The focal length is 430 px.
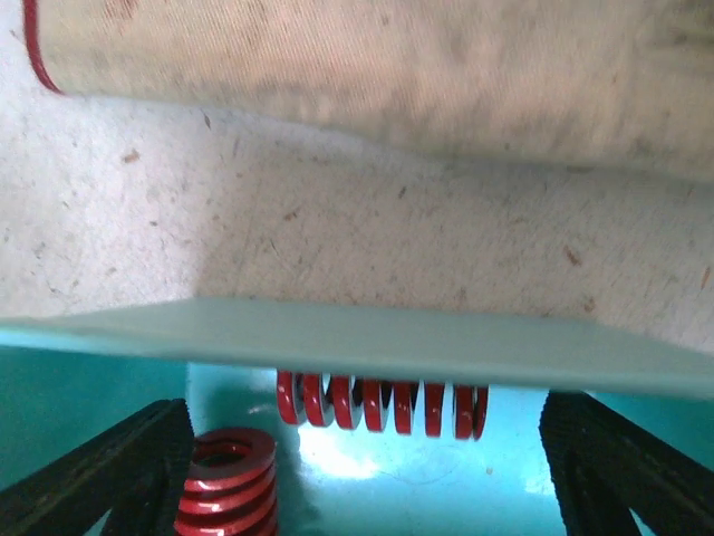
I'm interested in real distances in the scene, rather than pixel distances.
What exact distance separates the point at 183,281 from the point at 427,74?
3.79 inches

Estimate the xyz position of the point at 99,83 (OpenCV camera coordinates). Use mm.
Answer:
(-72, -52, 121)

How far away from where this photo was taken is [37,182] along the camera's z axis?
140mm

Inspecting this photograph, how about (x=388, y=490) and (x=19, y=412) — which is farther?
(x=388, y=490)

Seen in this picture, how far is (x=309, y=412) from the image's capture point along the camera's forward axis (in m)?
0.117

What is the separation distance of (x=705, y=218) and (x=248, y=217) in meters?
0.134

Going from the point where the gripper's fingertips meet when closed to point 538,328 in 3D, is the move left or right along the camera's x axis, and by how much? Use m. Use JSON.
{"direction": "right", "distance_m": 0.048}

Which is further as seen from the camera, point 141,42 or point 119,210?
point 119,210

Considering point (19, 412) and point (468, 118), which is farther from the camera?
point (468, 118)

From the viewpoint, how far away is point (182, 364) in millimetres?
138

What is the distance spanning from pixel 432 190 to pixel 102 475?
10.4 centimetres

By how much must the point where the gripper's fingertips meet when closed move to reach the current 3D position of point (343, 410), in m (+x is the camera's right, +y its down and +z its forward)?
(-0.004, 0.005, 0.019)

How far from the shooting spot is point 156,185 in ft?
0.450

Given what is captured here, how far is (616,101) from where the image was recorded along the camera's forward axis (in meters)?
0.099

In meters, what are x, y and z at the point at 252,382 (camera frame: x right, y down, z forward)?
(-0.032, 0.037, 0.138)

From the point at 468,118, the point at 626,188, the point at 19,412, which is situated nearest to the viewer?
the point at 19,412

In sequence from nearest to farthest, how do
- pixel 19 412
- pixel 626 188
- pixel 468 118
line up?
pixel 19 412 → pixel 468 118 → pixel 626 188

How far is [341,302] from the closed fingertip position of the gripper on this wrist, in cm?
4.6

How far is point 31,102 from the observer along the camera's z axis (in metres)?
0.137

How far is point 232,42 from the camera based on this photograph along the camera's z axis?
11.3 centimetres

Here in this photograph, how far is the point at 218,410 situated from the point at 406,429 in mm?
62

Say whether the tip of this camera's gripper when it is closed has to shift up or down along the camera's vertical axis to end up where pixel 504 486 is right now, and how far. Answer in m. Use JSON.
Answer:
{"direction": "down", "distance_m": 0.035}

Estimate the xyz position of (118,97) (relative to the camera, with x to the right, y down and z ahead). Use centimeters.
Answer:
(-7.4, -5.3, 13.5)

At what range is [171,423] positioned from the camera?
0.285ft

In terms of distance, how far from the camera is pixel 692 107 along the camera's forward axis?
10.0cm

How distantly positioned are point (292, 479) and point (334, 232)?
3.17 inches

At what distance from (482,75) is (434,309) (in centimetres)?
6.6
